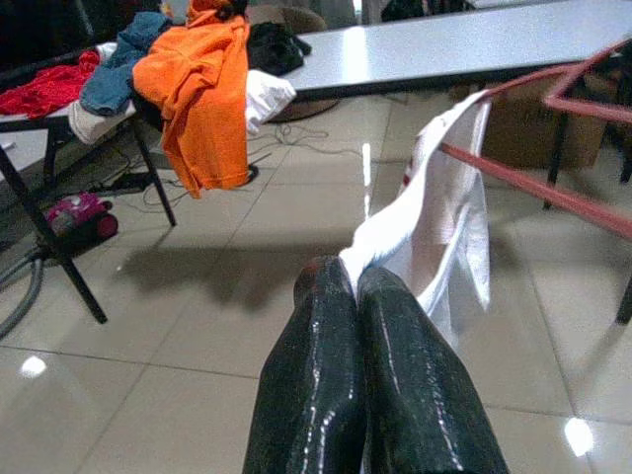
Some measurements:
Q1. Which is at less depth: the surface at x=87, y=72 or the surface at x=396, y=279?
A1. surface at x=396, y=279

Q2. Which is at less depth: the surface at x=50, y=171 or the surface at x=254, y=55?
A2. surface at x=254, y=55

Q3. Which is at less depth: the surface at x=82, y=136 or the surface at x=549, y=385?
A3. surface at x=82, y=136

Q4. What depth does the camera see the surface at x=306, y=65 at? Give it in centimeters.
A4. 91.7

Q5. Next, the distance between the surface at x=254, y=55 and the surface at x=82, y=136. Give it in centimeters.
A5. 38.7

